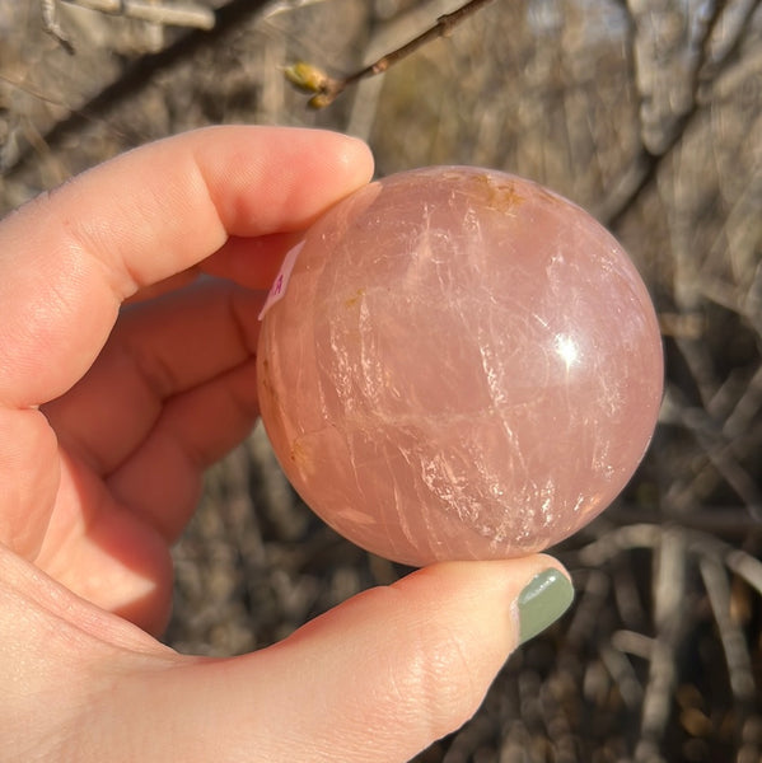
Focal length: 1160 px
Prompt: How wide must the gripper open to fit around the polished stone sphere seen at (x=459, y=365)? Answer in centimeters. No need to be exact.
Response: Around 6 centimeters, I'd say.

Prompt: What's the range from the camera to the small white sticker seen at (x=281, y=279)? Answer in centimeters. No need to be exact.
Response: Approximately 18 centimeters.

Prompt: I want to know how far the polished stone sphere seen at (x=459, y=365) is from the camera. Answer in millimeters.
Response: Maybe 160 millimeters.

